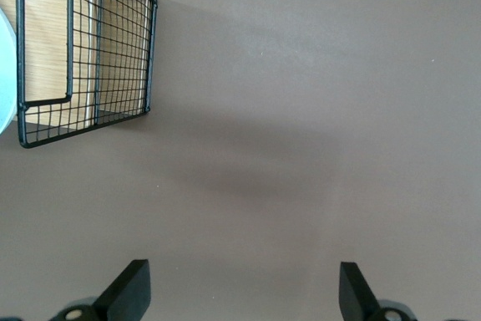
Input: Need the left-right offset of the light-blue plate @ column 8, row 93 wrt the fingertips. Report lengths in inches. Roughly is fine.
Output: That's 9 in to the left.
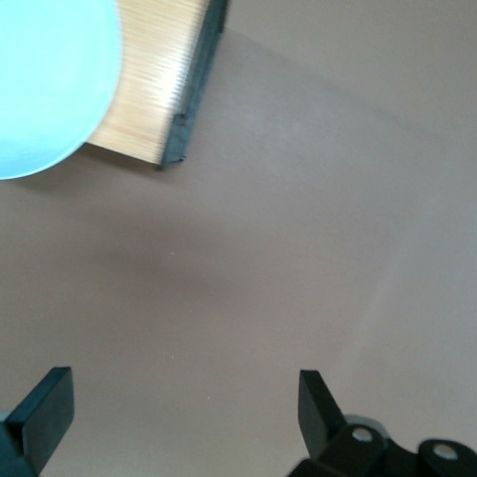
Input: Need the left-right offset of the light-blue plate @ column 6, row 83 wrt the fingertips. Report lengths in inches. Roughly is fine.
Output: That's 5 in to the left.
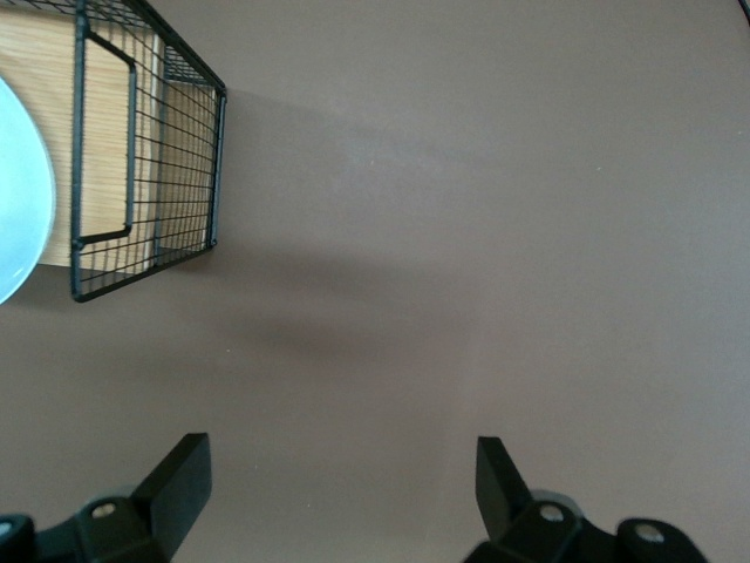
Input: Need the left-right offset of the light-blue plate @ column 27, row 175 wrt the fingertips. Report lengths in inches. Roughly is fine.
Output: That's 8 in to the left.
